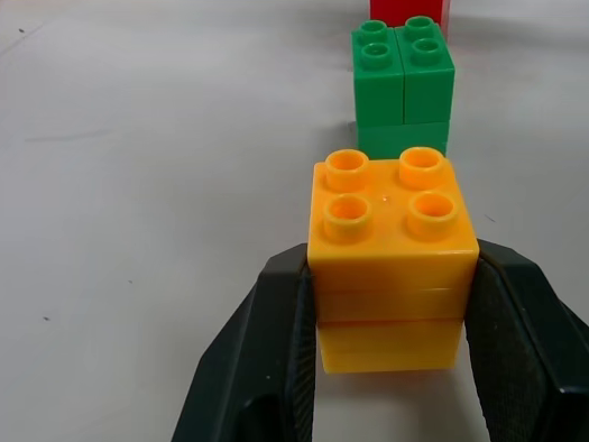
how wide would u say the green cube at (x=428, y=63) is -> 1.4 centimeters
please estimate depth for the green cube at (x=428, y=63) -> 12.4 centimeters
